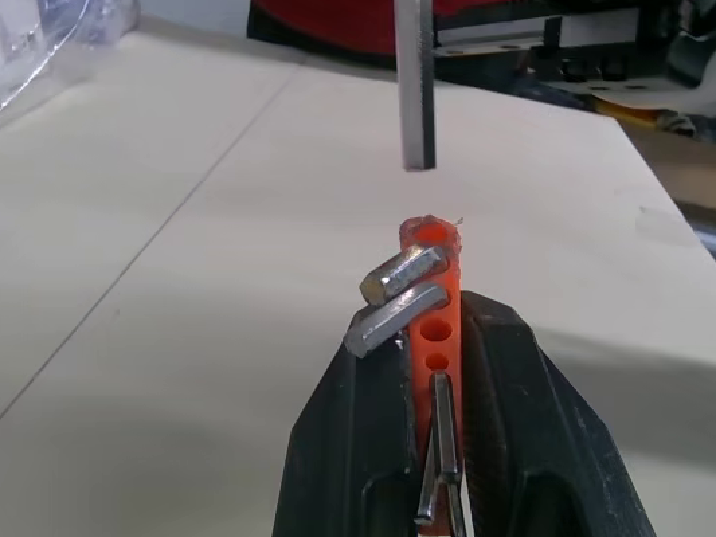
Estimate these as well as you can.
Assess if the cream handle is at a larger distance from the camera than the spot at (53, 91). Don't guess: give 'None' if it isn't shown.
None

Is the spot at (622, 38) less than 20 centimetres away from where the picture was taken?
Yes

